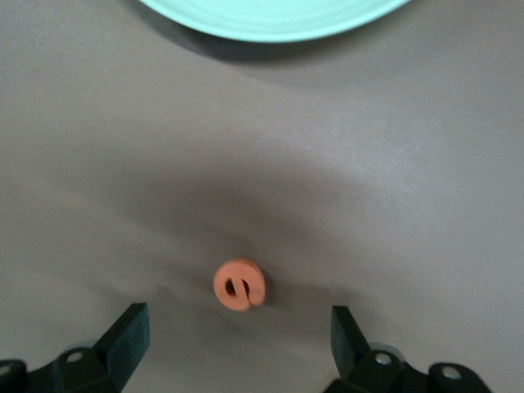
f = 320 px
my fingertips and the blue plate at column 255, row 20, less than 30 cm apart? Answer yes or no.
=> yes
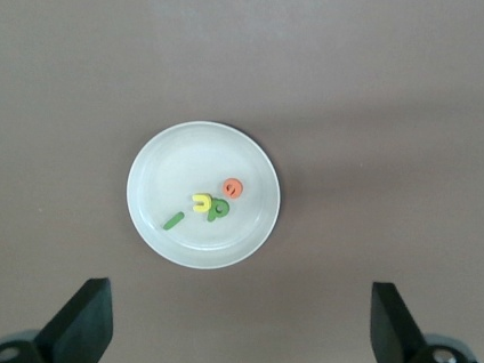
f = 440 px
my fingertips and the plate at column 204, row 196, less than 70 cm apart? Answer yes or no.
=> yes
